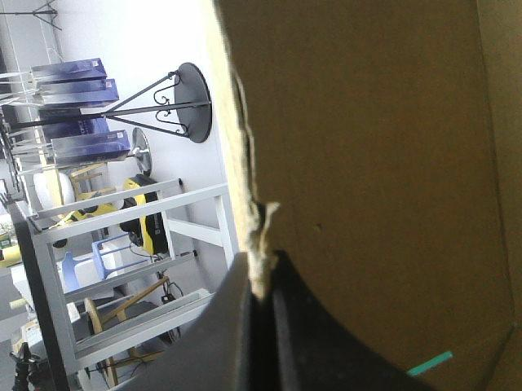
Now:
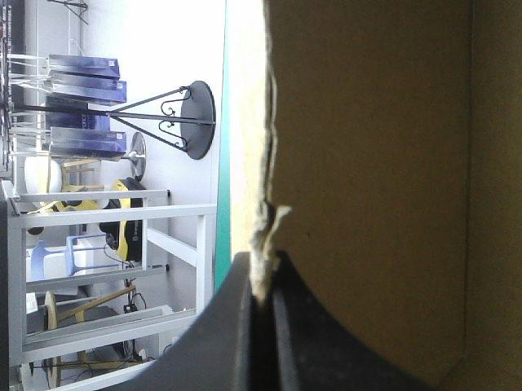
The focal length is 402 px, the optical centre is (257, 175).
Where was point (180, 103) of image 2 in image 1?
[172, 89]
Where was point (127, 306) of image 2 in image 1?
[165, 297]
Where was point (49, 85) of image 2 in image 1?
[39, 98]
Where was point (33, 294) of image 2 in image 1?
[72, 304]
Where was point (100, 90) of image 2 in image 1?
[90, 93]
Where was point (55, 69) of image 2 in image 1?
[41, 81]
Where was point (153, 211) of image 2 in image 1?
[169, 201]
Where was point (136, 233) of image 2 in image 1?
[157, 226]
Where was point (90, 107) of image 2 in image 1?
[84, 112]
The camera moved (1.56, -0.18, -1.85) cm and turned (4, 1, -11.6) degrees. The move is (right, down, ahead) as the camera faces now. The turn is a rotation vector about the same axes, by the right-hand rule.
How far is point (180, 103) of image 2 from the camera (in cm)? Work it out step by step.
In image 1: (172, 89)
Lens distortion: small
With the camera's turn undone = (172, 89) rotated by (-4, -1, 11.6) degrees = (182, 102)
Parallax in x = 182 - 180 = 2 px, too small to triangulate
Estimated depth ≈ 287.1 cm
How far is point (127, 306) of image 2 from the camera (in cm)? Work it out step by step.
In image 1: (165, 297)
Lens distortion: small
With the camera's turn undone = (165, 297) rotated by (-4, -1, 11.6) degrees = (129, 306)
Parallax in x = 129 - 127 = 2 px, too small to triangulate
Estimated depth ≈ 348.3 cm
